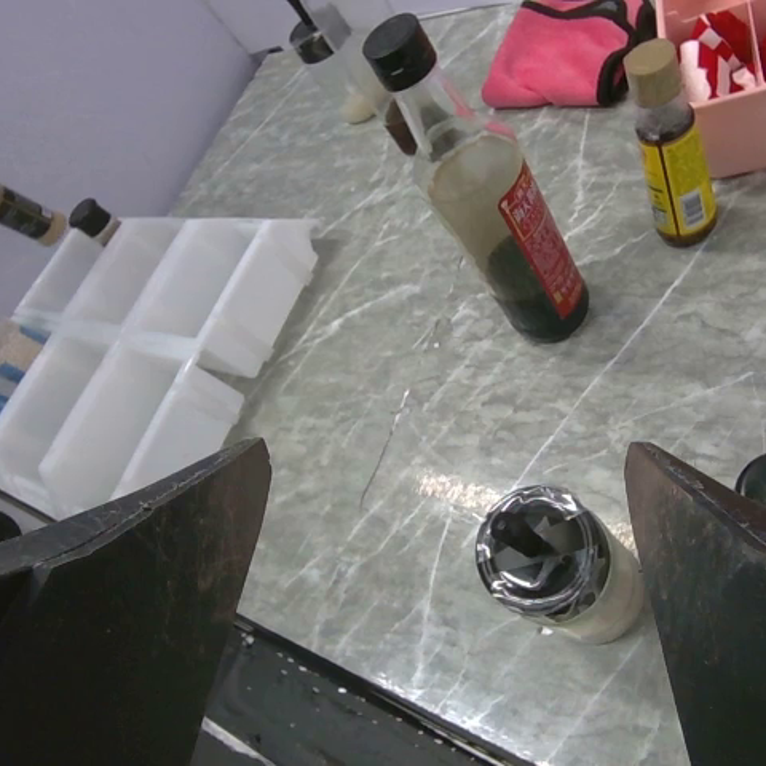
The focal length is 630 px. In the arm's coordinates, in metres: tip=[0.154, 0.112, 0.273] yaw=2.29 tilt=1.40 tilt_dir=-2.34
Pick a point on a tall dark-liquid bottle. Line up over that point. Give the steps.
Tall dark-liquid bottle: at (473, 174)
Spot straight below the gripper: (663, 619)
Error right in the picture ≈ -0.040 m
Error up in the picture ≈ 0.213 m
Picture right, in the arm's axes = (cos(yaw), sin(yaw)) = (cos(2.29), sin(2.29)) = (-0.659, 0.752)
Picture up, in the arm's axes = (-sin(yaw), cos(yaw)) = (-0.752, -0.659)
Move = error right × picture right + error up × picture up = -0.040 × (-0.659, 0.752) + 0.213 × (-0.752, -0.659) = (-0.134, -0.170) m
Target = tip + move = (0.154, 0.112) + (-0.134, -0.170) = (0.020, -0.058) m
Distance to move = √((-0.134)² + (-0.170)²) = 0.216 m
Already lined up (within 0.02 m)? 0.216 ≥ 0.02, so no
